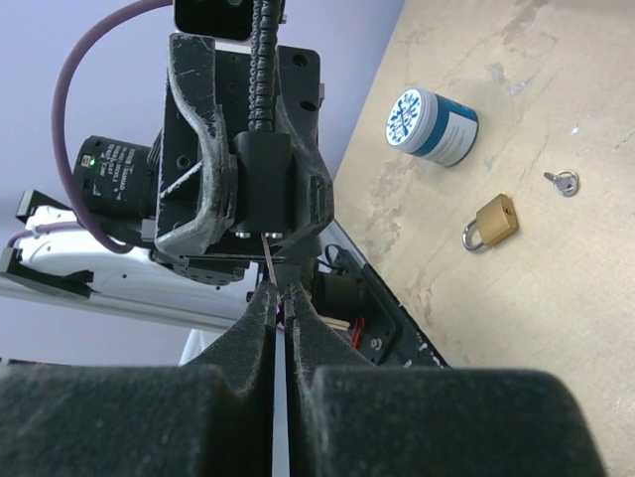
How far is the spot at <450, 453> from where the picture was taken in mm? approximately 31 mm
Give the depth of the spot at <384, 38> relative to the camera. In mm, please. approximately 708 mm
Is the spot at <494, 147> out past 800 mm from the camera? nope
is the spot at <297, 212> nearer to camera compared to the spot at <595, 392> yep
So how far away from us is the spot at <389, 284> in this picture in mm? approximately 533 mm
is the spot at <440, 438> closer than 20 mm to the camera nope
how far is it the spot at <297, 212> to the spot at <450, 453>
In mm, please. approximately 103 mm
What is the direct line distance between the spot at <440, 438> and the spot at <389, 284> in mm? approximately 509 mm
